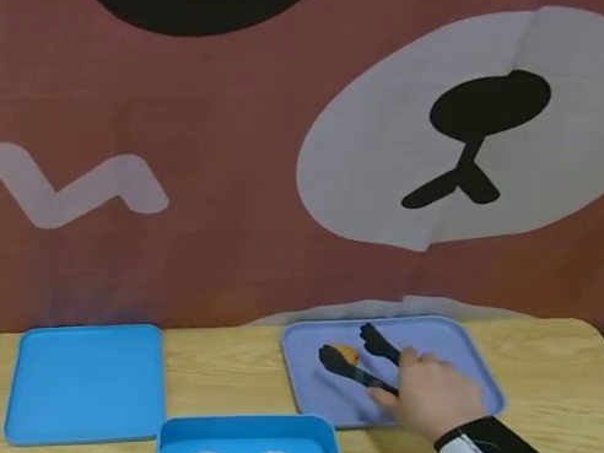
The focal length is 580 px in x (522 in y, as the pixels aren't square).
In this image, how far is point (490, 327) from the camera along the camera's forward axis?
0.839 meters

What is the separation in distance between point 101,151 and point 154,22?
0.140 meters

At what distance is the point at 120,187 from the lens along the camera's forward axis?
55.9 cm

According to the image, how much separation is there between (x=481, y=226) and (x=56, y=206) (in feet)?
1.517

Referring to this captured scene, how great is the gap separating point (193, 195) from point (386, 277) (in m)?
0.277

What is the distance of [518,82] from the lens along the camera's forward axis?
0.582 m

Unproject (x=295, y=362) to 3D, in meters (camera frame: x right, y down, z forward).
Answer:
(-0.006, 0.187, 0.720)

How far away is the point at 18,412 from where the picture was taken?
0.597 meters

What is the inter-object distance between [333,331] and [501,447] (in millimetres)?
300

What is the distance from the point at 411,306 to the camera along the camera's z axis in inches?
31.02

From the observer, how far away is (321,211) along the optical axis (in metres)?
0.631

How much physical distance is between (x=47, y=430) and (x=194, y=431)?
0.565ft

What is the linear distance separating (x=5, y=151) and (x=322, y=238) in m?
0.346

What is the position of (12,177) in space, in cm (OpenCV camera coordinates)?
(-27.7, -5.7, 53.1)

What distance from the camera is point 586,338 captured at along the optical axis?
2.734ft

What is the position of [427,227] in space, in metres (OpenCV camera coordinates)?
(0.133, 0.004, 0.689)

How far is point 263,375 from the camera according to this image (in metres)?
0.707

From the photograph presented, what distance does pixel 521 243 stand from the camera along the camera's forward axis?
0.738m
